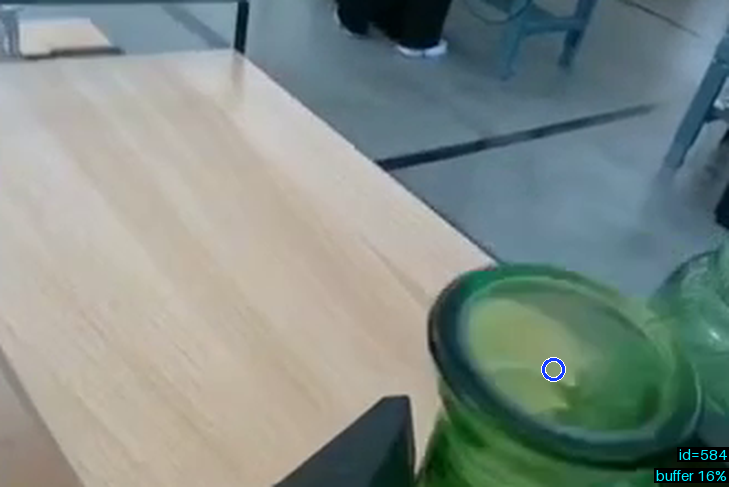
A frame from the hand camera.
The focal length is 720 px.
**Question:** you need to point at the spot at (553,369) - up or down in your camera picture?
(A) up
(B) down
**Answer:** A

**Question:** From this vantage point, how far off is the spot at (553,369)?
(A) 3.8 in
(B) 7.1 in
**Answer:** A

